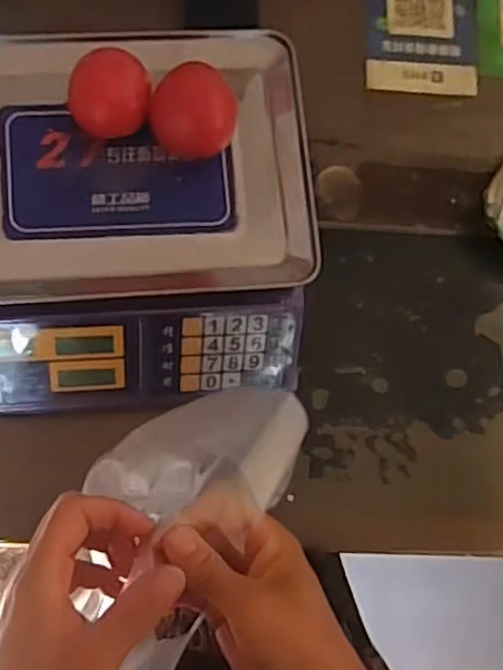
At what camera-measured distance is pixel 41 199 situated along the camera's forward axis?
0.581 metres

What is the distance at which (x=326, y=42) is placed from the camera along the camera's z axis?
81.8 cm

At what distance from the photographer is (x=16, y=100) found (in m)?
0.599

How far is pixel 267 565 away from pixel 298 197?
14.62 inches

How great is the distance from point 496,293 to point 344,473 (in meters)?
0.257

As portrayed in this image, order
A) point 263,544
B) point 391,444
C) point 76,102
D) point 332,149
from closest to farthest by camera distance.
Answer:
point 263,544 → point 76,102 → point 391,444 → point 332,149

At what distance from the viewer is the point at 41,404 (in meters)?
0.625

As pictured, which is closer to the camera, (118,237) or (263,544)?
(263,544)

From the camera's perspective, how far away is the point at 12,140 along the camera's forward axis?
58.9 centimetres

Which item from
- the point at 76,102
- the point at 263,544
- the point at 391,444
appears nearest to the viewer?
the point at 263,544

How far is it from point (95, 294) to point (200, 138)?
15.7cm

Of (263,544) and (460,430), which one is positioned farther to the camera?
(460,430)

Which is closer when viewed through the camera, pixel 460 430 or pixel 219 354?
pixel 219 354

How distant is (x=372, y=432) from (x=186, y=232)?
11.26 inches

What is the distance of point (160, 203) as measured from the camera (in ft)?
1.976

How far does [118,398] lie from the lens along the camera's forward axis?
638 mm

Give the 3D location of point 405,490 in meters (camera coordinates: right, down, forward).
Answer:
(0.152, 0.162, 0.715)

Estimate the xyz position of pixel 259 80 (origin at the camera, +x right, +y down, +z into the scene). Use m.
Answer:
(0.001, -0.218, 0.635)

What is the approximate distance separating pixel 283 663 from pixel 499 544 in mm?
484

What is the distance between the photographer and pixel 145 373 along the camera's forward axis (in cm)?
62.5

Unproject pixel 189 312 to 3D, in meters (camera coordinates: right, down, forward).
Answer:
(-0.058, -0.018, 0.609)

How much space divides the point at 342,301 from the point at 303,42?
11.66 inches

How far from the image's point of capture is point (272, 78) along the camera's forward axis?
0.636 metres
